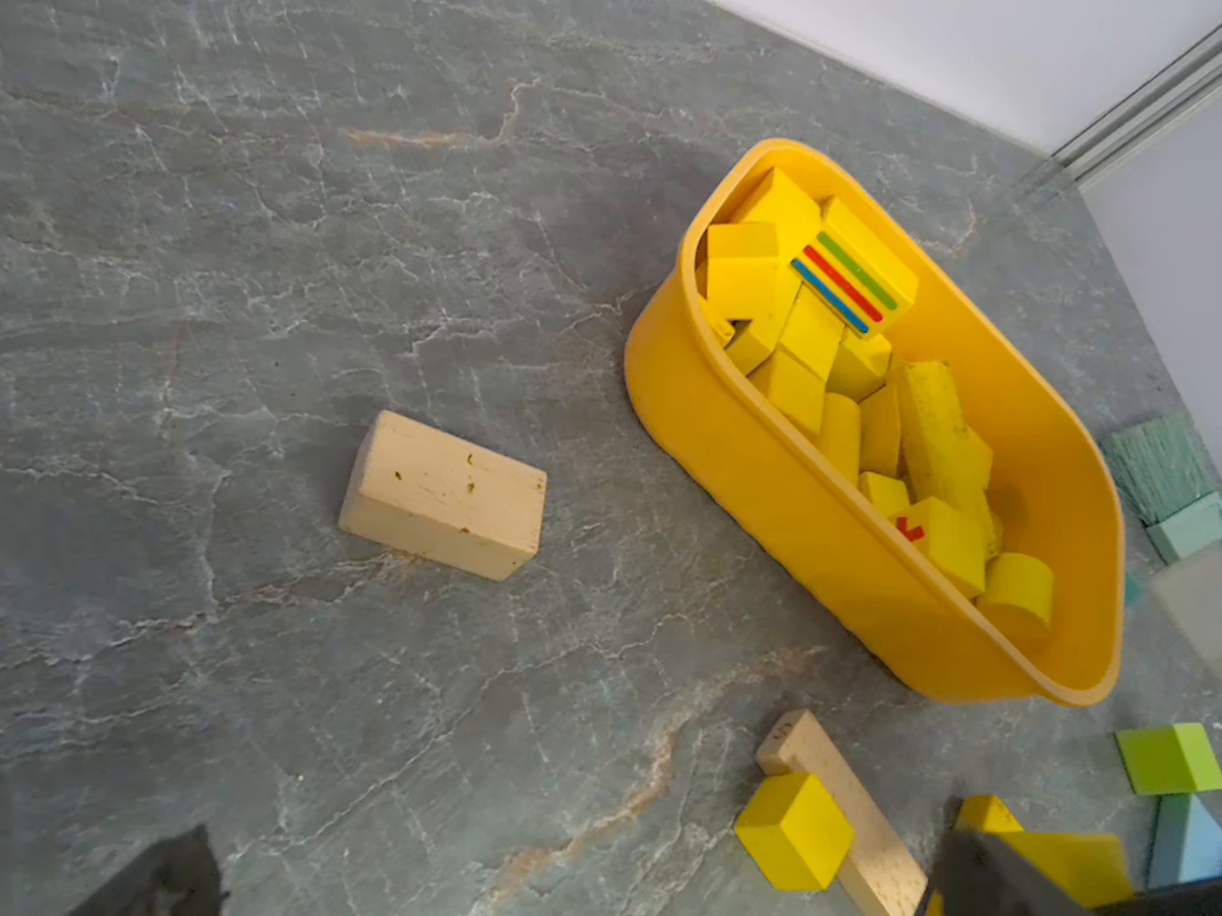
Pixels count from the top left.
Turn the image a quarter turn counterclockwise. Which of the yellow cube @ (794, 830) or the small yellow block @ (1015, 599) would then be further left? The small yellow block
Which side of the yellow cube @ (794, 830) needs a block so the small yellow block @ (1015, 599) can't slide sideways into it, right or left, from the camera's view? Right
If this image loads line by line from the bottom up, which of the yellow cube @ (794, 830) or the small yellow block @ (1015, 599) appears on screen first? The yellow cube
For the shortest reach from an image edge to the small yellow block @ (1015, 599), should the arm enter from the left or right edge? Right
